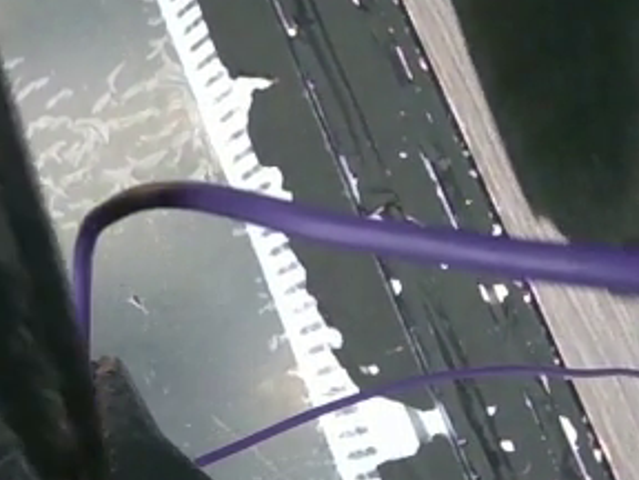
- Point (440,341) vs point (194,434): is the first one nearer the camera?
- Yep
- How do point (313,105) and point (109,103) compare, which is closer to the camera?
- Point (313,105)
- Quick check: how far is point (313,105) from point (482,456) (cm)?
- 18.3cm
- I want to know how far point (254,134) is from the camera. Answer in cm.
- 50.9cm
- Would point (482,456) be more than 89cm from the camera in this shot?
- Nope
